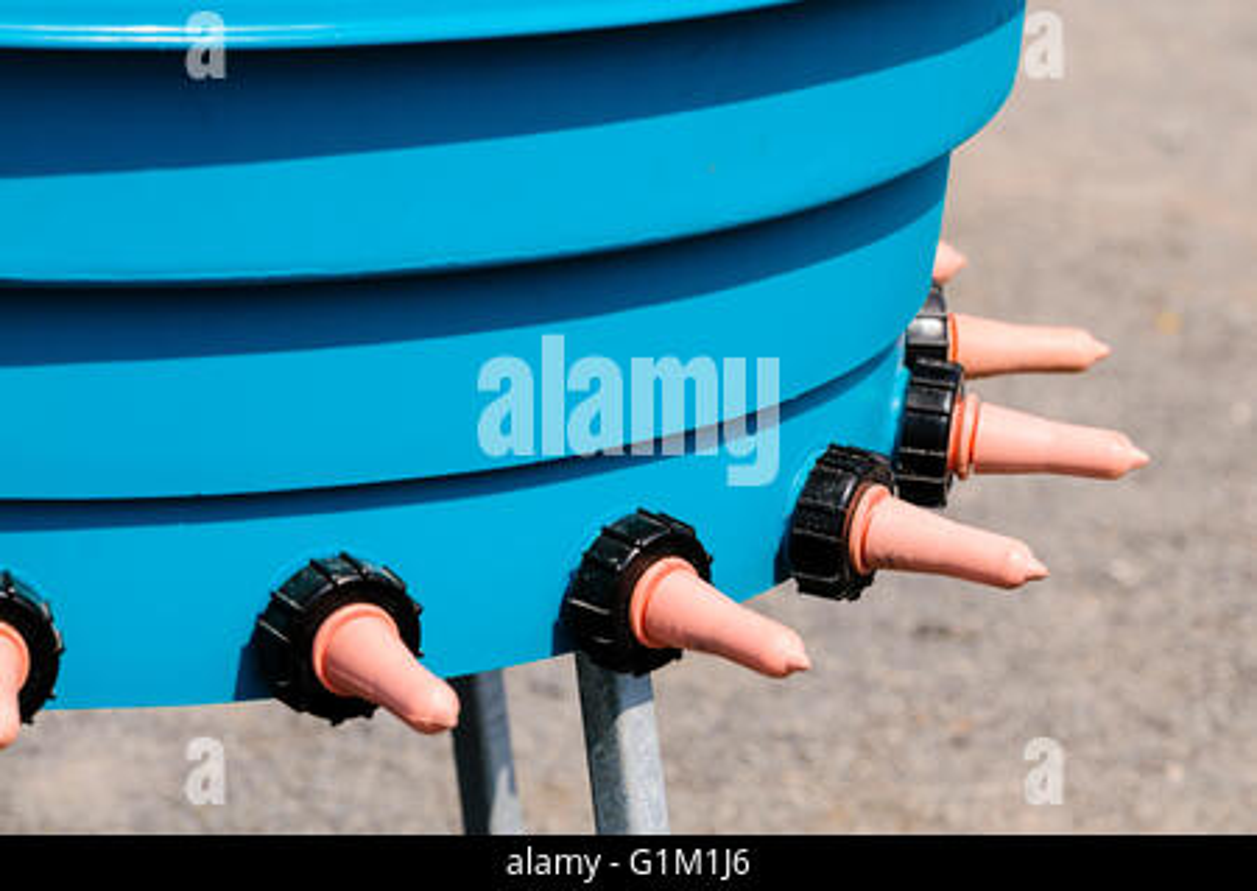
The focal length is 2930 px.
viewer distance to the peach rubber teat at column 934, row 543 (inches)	40.9
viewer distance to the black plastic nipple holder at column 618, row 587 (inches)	39.9
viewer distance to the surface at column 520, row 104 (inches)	36.2
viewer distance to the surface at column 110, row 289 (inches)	36.6
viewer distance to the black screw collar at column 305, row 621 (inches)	38.5
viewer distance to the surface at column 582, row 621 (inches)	40.3
